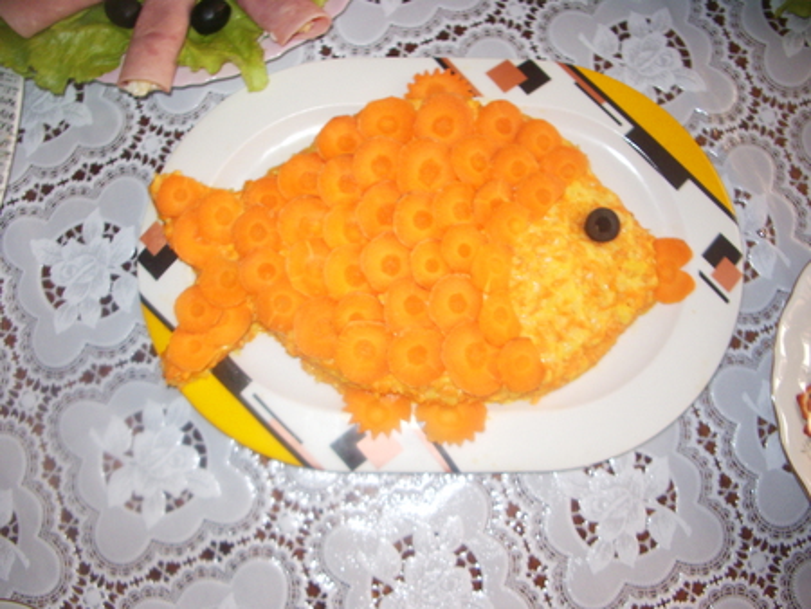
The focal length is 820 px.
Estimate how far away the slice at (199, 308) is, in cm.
45.2
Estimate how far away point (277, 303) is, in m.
0.449
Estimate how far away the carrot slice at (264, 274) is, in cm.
45.3
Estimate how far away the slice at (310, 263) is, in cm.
45.2
